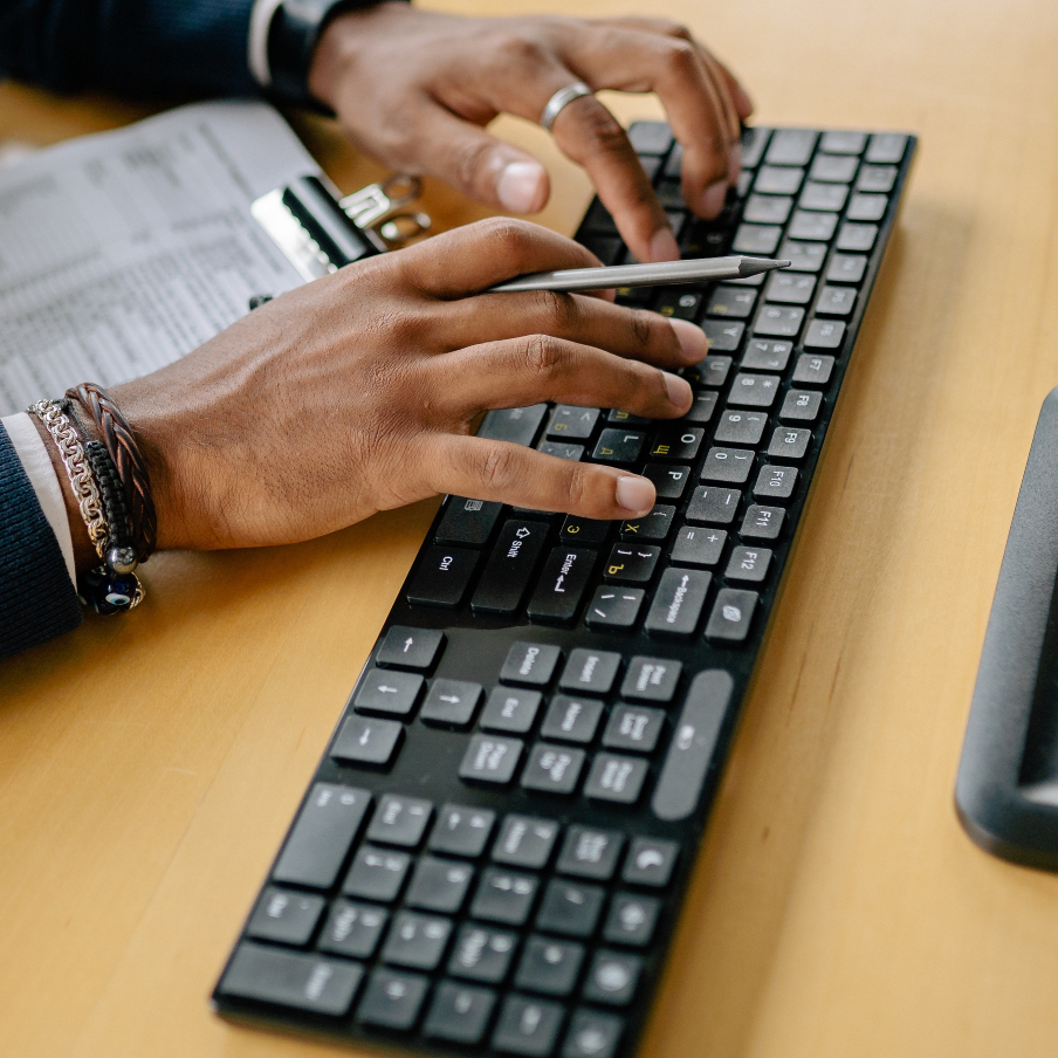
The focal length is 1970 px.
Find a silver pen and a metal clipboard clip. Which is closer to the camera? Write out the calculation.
Silver pen: pixel (638, 274), depth ≈ 66.9 cm
Metal clipboard clip: pixel (338, 220), depth ≈ 74.7 cm
Comparison: 66.9 < 74.7
Closer to the camera: silver pen
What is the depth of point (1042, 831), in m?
0.52
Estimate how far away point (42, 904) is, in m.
0.56
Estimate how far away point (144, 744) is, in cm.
59.7
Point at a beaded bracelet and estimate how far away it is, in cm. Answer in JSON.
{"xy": [93, 515], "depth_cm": 63.2}
